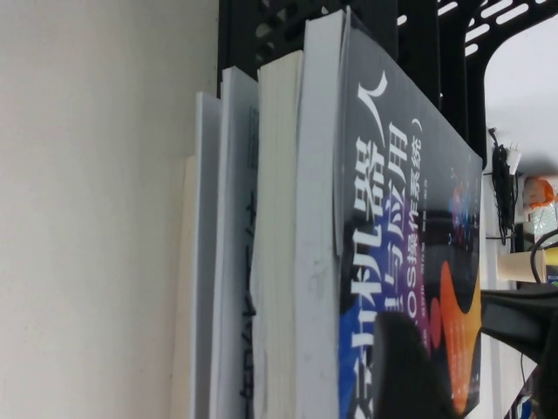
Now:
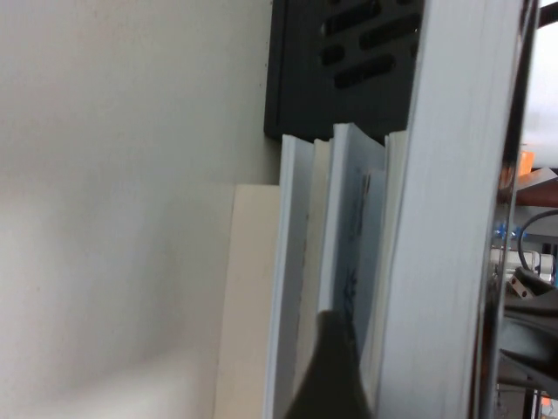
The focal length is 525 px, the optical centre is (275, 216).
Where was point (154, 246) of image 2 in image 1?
[106, 196]
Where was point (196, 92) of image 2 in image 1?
[146, 83]
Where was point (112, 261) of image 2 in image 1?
[63, 197]
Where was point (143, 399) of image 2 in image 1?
[97, 319]
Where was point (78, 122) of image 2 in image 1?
[32, 88]
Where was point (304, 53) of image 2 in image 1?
[245, 56]
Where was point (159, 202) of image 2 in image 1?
[111, 162]
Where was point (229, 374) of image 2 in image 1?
[187, 319]
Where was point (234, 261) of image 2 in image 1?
[190, 224]
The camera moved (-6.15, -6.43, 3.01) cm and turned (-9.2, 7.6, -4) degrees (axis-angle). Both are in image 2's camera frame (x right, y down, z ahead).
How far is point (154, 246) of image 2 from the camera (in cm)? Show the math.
In image 1: (106, 196)
Lens distortion: small
Corrected for the turn = (106, 196) rotated by (9.2, -7.6, 4) degrees = (25, 91)
Parallax in y = 91 − 246 = -155 px
Pixels from centre = 91 − 216 = -125 px
Depth = (focal length × move down − pixels from centre × move ahead) / parallax = (525 × (-6.43) − (-125) × 3.01) / (-155) = (-3375.75 − (-376.25)) / (-155) = -2999.5 / (-155) = 19.4 cm
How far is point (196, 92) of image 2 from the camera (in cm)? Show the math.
In image 1: (146, 83)
Lens distortion: small
Corrected for the turn = (146, 83) rotated by (9.2, -7.6, 4) degrees = (73, -32)
Parallax in y = -32 − 92 = -124 px
Pixels from centre = -32 − 216 = -248 px
Depth = (focal length × move down − pixels from centre × move ahead) / parallax = (525 × (-6.43) − (-248) × 3.01) / (-124) = (-3375.75 − (-746.48)) / (-124) = -2629.27 / (-124) = 21.2 cm
